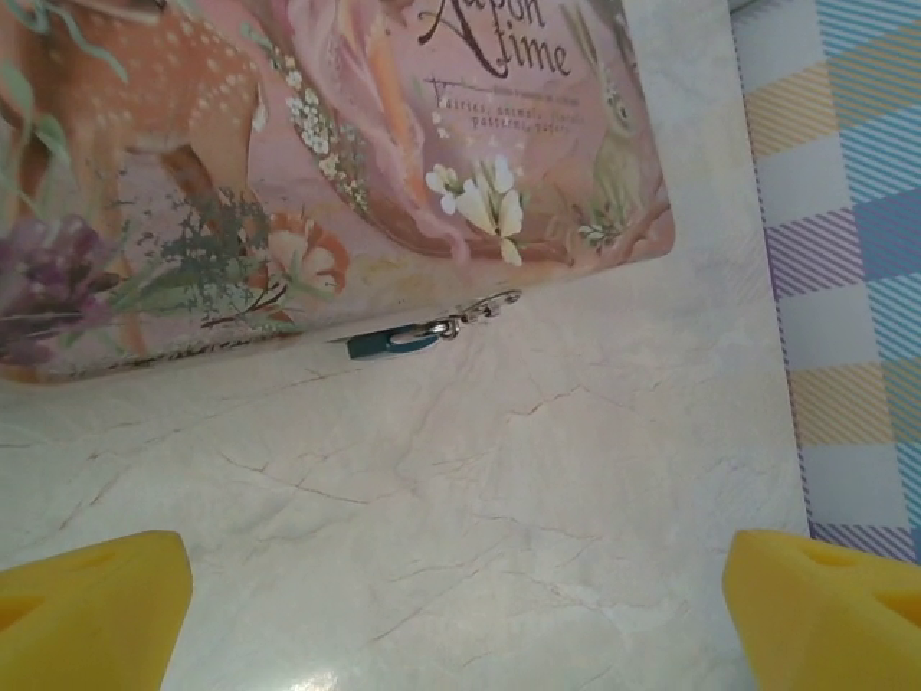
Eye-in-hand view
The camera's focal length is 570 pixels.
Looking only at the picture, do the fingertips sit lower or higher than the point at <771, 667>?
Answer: In the picture, the fingertips appear higher than the point at <771, 667>.
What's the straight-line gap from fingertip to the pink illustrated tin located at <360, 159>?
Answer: Looks like 3.4 inches.
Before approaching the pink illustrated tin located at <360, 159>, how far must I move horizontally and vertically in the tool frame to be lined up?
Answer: Go 0.8 inches to the left and 2.2 inches up.
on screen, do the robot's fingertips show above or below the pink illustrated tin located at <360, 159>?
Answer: In the picture, the robot's fingertips are below the pink illustrated tin located at <360, 159>.
